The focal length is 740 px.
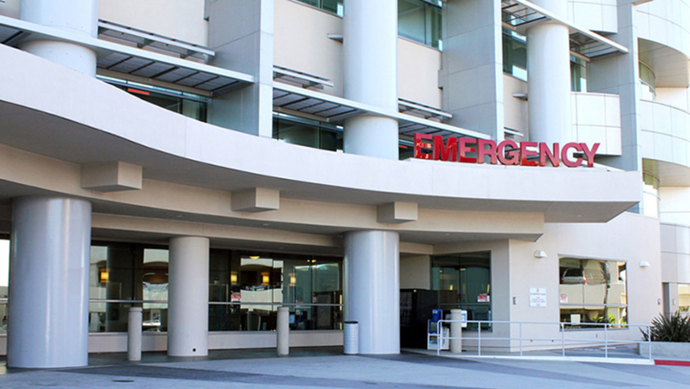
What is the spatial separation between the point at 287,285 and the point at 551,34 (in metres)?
15.7

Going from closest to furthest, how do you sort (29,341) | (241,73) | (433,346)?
(29,341) < (241,73) < (433,346)

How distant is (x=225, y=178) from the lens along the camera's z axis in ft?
59.9

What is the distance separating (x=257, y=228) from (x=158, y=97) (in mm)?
5180

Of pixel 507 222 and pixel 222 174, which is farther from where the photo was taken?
pixel 507 222

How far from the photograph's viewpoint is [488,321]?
24.7 m

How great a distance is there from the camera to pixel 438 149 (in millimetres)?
22500

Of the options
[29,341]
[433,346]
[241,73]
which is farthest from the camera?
[433,346]

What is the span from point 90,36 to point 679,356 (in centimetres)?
1938

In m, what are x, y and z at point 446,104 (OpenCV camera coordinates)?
(4.07, -3.62, 30.00)

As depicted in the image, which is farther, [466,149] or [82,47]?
[466,149]

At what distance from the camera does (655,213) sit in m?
39.0

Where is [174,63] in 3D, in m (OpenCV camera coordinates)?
(-4.68, -3.58, 20.41)

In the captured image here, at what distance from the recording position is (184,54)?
2222cm

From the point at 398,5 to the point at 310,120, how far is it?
675 centimetres

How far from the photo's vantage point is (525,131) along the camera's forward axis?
33500 mm

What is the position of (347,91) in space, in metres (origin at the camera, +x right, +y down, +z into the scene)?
(0.08, -3.51, 25.48)

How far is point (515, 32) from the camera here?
3406 cm

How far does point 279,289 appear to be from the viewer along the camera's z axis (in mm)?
29359

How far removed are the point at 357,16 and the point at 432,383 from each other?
559 inches

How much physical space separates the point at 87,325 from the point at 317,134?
1214 cm

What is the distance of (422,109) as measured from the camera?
28.2 metres

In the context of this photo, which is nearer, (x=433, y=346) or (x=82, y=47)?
(x=82, y=47)
